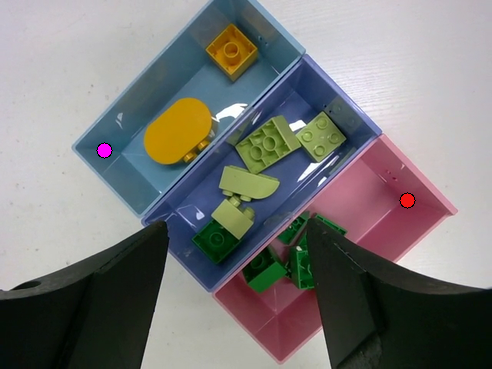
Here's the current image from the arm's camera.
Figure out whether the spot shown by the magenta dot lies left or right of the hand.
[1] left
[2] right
1
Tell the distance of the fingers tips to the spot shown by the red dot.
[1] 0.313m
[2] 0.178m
2
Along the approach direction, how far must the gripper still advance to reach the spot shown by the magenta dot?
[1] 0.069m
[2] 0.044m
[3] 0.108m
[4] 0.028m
3
